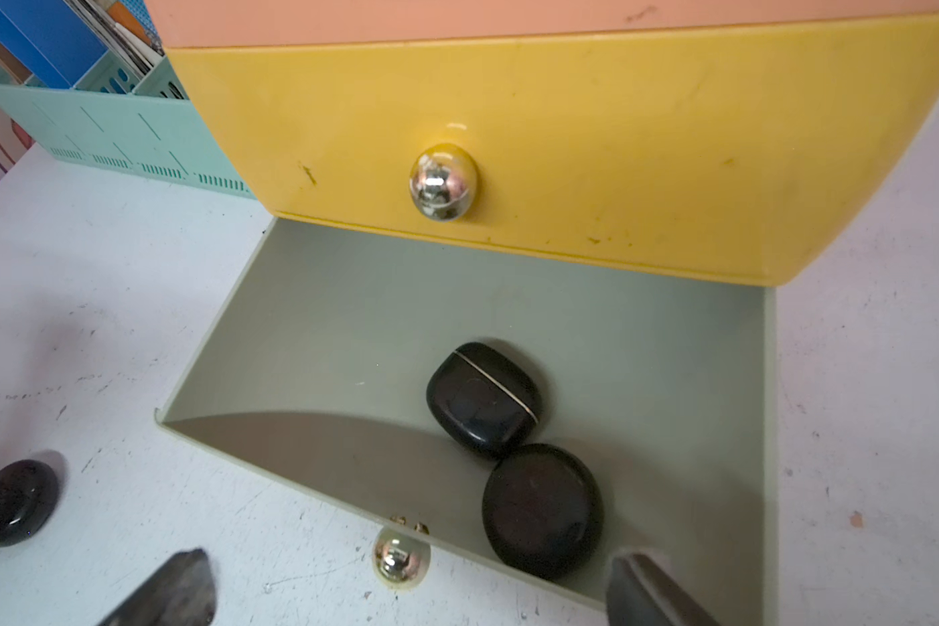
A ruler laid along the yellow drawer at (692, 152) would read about 22.1 centimeters.
